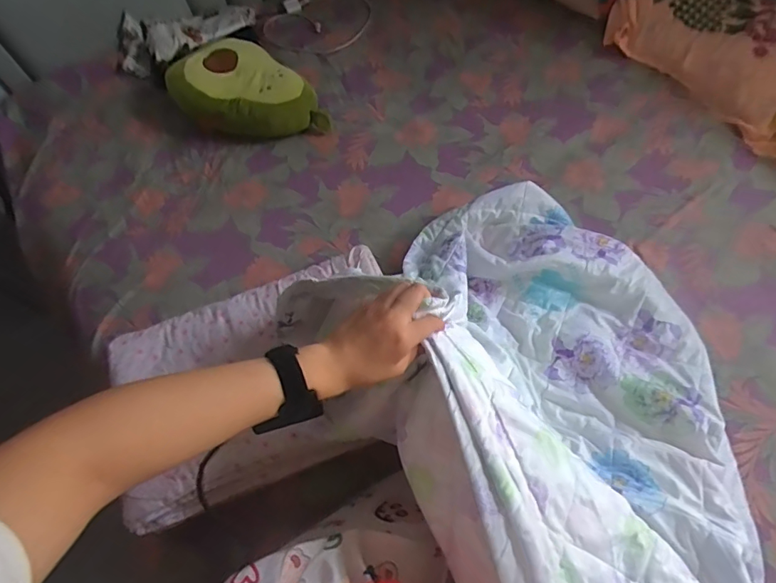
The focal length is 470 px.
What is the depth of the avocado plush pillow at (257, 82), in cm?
105.9
